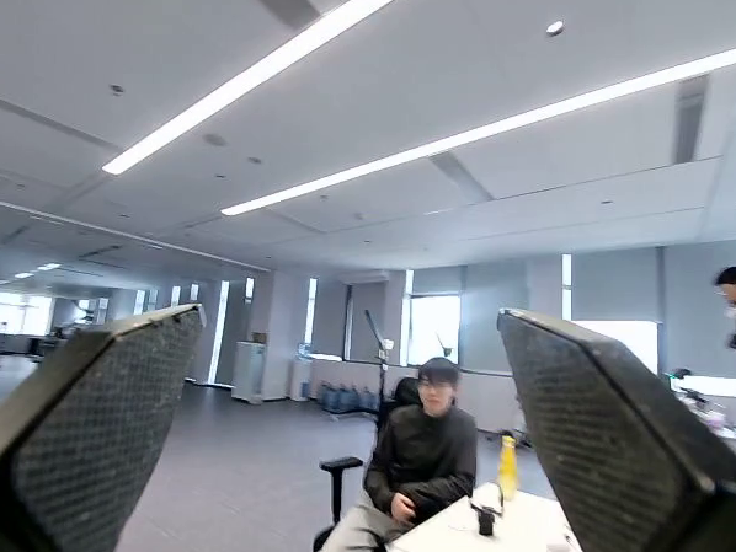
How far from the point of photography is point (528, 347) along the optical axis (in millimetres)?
81

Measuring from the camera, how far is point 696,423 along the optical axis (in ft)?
0.17

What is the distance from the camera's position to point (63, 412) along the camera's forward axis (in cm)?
4.9

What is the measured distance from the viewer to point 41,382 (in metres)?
0.05

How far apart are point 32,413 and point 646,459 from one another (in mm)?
81

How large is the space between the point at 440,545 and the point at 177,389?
1041 millimetres

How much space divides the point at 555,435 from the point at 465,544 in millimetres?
1064

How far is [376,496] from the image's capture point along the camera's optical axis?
137.5 cm

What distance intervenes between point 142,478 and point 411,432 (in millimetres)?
1516

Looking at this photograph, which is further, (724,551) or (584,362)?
(584,362)

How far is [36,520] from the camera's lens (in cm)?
4.4

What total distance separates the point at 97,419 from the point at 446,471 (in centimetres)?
151.3

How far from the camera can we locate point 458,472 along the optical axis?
1336 mm

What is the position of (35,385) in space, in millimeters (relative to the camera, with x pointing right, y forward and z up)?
(-47, 51, -16)

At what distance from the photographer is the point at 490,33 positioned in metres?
1.70

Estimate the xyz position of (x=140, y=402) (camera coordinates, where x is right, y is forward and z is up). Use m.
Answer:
(-0.043, 0.068, -0.024)

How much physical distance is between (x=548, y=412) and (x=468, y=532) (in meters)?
1.11

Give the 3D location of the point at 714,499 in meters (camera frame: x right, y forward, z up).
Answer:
(0.040, 0.042, -0.026)

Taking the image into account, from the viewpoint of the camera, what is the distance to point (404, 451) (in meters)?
1.44
